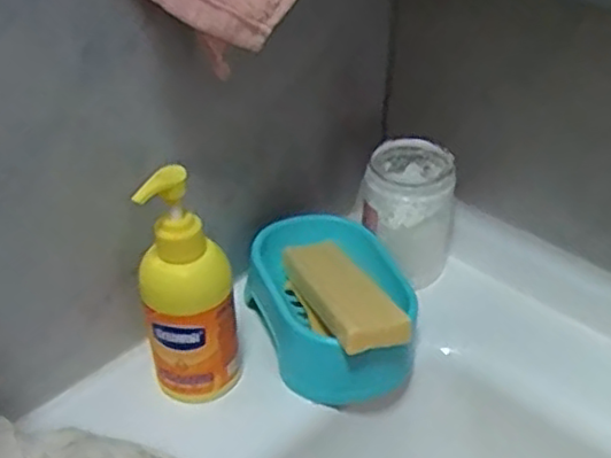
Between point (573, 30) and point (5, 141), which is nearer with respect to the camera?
point (5, 141)

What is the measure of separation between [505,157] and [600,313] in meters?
0.15

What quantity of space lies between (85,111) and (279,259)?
0.19 m

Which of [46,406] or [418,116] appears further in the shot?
[418,116]

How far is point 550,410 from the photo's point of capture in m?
0.58

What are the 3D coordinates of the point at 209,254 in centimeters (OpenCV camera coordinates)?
(-6.2, 1.8, 49.3)

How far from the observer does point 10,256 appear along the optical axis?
458 mm

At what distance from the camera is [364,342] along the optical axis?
492mm

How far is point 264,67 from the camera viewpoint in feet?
1.80

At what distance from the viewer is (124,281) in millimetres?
540

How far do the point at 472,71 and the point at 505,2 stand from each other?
0.06 metres

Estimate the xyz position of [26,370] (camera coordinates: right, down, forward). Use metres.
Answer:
(-0.188, 0.097, 0.508)

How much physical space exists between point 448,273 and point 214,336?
0.745 feet

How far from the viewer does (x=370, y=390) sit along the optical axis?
0.54m

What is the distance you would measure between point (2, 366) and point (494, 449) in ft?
1.22

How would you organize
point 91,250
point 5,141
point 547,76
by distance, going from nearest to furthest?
point 5,141
point 91,250
point 547,76

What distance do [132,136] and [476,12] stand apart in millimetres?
286

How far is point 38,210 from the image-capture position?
1.514 ft

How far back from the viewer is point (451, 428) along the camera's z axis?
1.929 ft

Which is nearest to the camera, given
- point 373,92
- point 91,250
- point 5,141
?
point 5,141

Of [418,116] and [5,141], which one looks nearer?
[5,141]

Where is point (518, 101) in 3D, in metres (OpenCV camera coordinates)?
(0.165, -0.097, 0.585)

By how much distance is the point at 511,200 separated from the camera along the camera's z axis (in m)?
0.60
